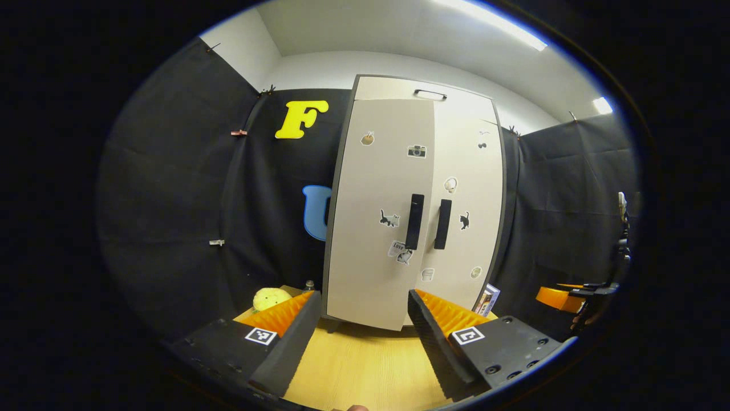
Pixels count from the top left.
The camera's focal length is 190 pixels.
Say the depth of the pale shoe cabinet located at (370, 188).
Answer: The camera is 428 millimeters from the pale shoe cabinet located at (370, 188).
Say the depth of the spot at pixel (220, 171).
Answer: The camera is 762 millimeters from the spot at pixel (220, 171).
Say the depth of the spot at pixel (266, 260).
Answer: The camera is 891 millimeters from the spot at pixel (266, 260).
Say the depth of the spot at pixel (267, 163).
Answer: The camera is 901 millimeters from the spot at pixel (267, 163).
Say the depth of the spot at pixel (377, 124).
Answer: The camera is 431 millimeters from the spot at pixel (377, 124).
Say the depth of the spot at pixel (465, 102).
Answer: The camera is 433 millimeters from the spot at pixel (465, 102).
